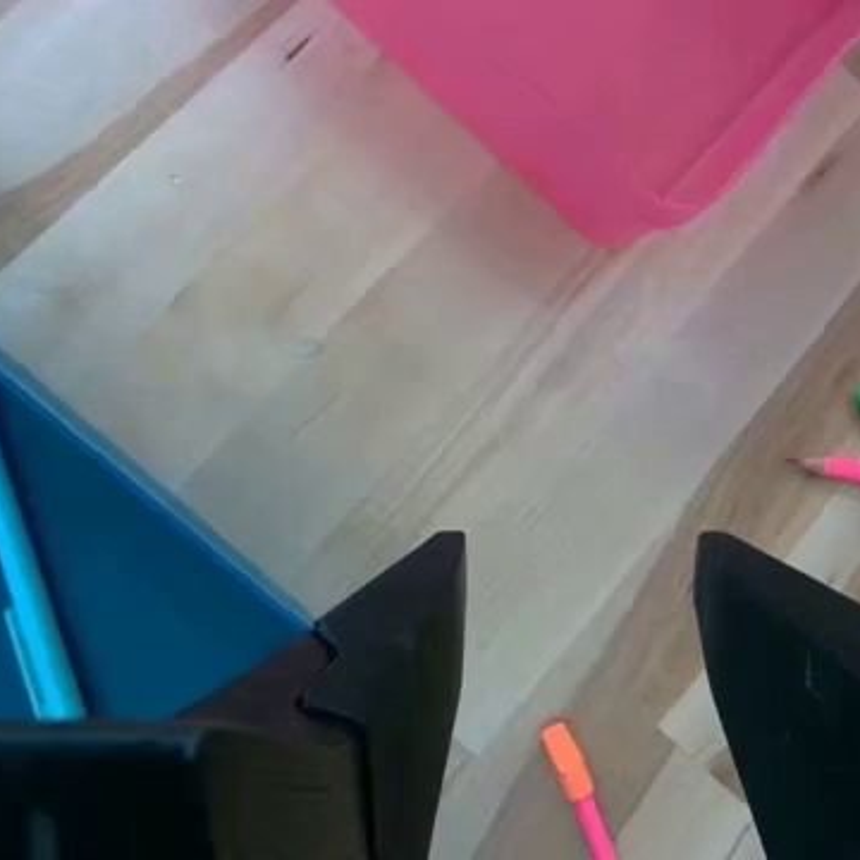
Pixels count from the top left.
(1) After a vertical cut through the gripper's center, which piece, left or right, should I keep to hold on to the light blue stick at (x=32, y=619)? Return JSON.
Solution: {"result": "left"}
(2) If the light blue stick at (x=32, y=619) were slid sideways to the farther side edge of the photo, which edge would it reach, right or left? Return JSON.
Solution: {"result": "right"}
